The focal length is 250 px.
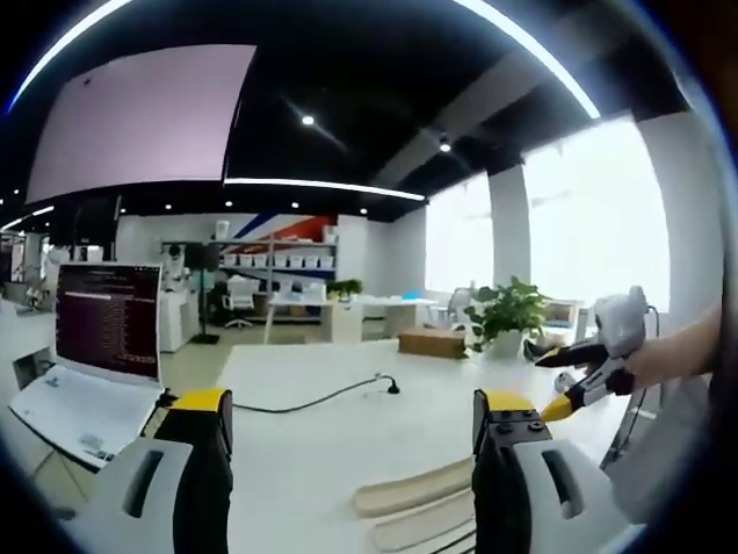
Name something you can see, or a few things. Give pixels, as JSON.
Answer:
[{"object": "open laptop", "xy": [108, 335]}, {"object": "case", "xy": [421, 499]}]

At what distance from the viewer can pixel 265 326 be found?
4.677m

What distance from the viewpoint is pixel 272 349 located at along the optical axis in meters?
1.054

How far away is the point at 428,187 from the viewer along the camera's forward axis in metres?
4.365

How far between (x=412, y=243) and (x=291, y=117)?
11.903 feet

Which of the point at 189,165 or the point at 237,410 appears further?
the point at 237,410

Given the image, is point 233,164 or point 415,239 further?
point 415,239

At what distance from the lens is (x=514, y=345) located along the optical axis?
96.1cm

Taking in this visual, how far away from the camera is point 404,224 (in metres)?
5.702

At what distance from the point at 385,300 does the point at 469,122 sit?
109.87 inches

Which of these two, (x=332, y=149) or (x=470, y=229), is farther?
(x=470, y=229)

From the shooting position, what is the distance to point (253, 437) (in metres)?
0.399

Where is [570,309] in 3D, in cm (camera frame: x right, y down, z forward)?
(198.7, 30.8, 179.7)

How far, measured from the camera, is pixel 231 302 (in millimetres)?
4276

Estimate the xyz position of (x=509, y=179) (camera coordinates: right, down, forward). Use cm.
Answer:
(189.8, -131.0, 271.7)

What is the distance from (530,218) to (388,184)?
8.935 feet

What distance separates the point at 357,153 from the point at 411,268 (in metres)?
2.762

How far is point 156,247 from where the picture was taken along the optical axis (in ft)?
14.780
